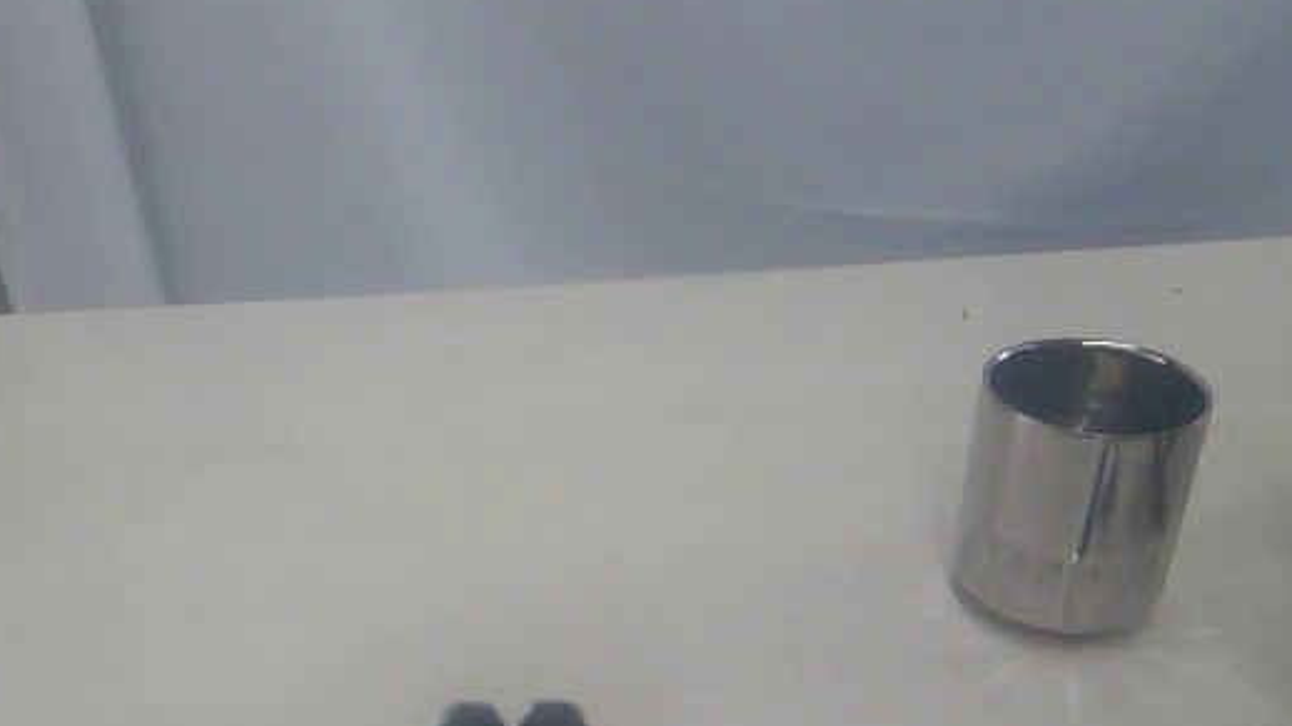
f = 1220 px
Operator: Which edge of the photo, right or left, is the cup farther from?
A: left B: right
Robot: A: left
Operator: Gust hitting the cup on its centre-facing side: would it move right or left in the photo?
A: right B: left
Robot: A: right
